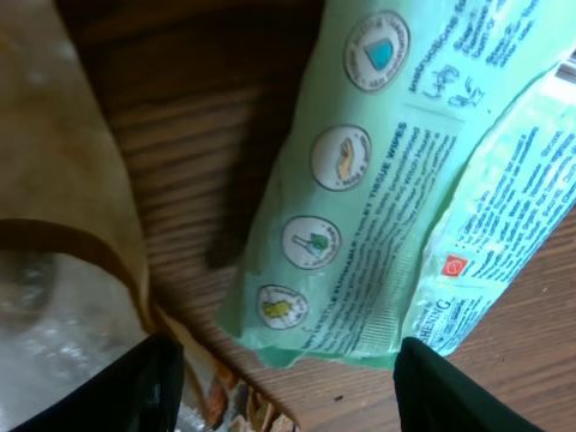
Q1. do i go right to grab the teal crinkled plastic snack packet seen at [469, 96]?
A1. yes

